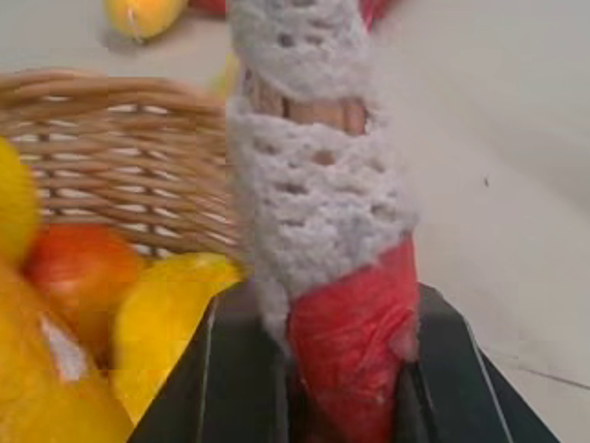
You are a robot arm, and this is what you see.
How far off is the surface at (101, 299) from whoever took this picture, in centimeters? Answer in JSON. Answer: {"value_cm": 22.0}
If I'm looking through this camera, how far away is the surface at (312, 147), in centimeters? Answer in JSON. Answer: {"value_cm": 6.3}
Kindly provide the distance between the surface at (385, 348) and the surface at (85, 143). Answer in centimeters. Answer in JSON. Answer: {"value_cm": 18.5}
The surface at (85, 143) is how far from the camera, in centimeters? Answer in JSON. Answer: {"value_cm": 23.1}
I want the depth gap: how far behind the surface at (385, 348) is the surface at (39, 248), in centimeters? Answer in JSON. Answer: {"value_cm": 15.8}
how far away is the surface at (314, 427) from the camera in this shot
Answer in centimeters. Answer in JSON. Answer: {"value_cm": 6.9}
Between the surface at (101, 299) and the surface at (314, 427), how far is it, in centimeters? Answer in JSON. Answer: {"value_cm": 16.3}
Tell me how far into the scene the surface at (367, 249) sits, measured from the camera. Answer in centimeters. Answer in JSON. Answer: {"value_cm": 6.4}
